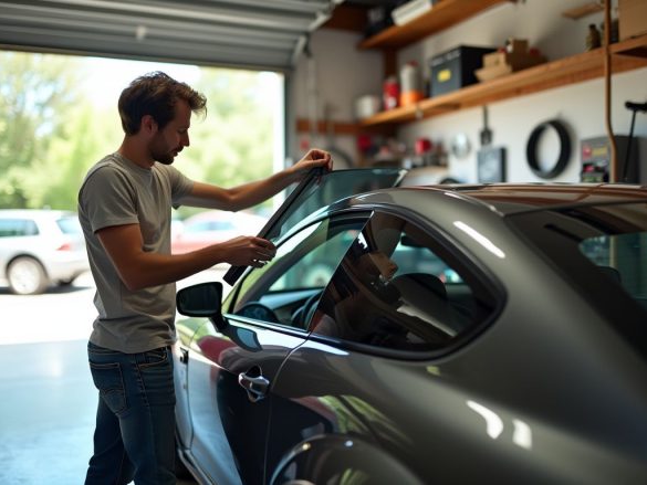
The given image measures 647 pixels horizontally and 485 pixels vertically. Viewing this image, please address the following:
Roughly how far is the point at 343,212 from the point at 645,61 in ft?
10.7

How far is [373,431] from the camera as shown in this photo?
1108mm

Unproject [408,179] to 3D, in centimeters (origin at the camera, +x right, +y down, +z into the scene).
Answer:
(91, -67, 687)

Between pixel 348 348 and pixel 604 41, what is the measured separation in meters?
3.37

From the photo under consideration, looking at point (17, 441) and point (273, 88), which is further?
point (273, 88)

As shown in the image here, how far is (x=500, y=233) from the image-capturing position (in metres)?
1.09

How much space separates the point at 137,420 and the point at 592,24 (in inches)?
149

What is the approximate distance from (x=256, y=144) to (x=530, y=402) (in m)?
21.6

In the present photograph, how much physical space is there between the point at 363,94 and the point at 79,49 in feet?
9.56

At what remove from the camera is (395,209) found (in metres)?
1.36

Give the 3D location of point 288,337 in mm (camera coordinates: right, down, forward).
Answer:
(-85, 228, 1534)

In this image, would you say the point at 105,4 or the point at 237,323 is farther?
the point at 105,4

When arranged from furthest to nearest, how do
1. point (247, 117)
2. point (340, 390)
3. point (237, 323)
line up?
point (247, 117) → point (237, 323) → point (340, 390)

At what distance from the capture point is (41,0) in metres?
5.22

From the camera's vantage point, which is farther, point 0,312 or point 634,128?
point 0,312

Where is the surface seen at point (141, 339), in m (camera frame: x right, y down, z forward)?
(-0.49, 0.26, 1.70)

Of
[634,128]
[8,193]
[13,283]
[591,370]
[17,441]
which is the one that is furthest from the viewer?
[8,193]

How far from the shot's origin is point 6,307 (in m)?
8.14

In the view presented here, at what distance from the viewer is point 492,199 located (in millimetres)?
1238

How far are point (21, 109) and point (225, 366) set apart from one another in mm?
19712

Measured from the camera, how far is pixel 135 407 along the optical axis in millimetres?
1697

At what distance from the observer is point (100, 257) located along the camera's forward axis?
172 centimetres

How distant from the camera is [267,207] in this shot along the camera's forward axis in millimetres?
15855
